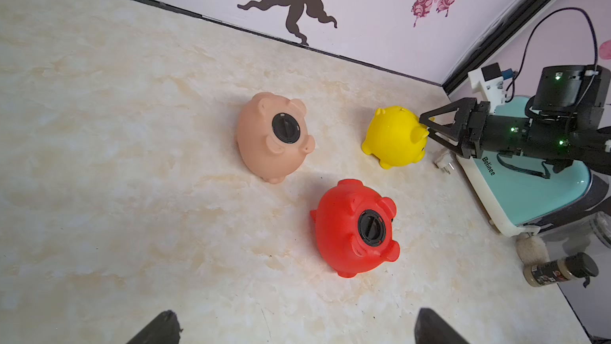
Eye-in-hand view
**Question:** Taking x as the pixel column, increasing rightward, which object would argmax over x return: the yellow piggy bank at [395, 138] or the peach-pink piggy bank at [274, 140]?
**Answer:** The yellow piggy bank

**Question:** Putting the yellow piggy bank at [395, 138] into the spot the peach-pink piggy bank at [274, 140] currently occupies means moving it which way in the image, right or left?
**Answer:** Left

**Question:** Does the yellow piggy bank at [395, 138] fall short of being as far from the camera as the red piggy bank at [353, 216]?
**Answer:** No

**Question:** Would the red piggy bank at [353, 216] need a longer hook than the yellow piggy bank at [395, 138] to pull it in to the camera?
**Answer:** No

